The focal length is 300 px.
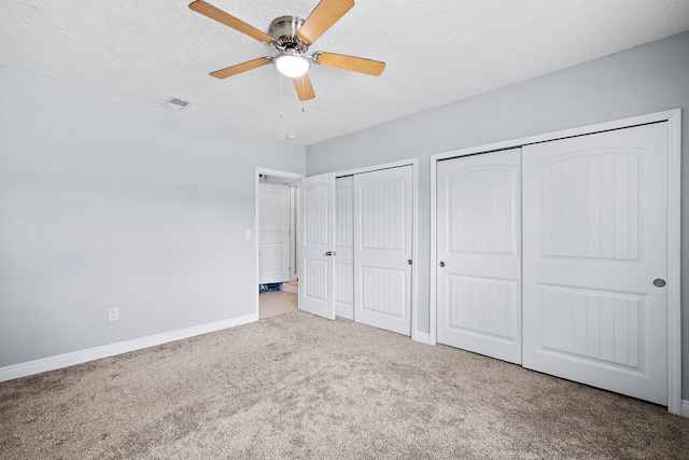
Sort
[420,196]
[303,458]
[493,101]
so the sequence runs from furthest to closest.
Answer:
[420,196], [493,101], [303,458]

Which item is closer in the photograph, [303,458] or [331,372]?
[303,458]

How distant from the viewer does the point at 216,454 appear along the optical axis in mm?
1651

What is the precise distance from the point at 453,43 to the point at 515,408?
2.59m

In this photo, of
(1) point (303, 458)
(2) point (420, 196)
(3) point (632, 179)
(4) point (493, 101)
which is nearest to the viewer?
(1) point (303, 458)

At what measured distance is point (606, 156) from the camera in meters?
2.29

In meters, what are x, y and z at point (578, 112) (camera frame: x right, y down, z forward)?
(1.89, -0.95, 2.41)

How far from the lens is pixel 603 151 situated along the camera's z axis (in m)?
2.30

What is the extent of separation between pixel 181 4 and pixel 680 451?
3.81 metres

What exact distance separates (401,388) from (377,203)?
214 cm

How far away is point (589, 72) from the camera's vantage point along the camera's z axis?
2.36 m

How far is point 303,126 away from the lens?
12.6 feet

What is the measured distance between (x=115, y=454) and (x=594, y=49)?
13.3 feet

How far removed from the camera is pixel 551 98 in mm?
2529

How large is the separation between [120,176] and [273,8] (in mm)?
2350

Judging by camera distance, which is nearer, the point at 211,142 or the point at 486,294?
the point at 486,294

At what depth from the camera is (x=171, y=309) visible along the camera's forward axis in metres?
3.35

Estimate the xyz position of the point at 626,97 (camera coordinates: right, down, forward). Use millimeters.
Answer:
(2087, -982, 2215)

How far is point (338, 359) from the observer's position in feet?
9.39

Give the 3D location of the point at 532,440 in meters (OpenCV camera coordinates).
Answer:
(1.11, 1.24, 1.76)

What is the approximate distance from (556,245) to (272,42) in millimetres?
2642

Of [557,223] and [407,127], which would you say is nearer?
[557,223]

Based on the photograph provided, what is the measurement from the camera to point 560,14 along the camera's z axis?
6.04ft
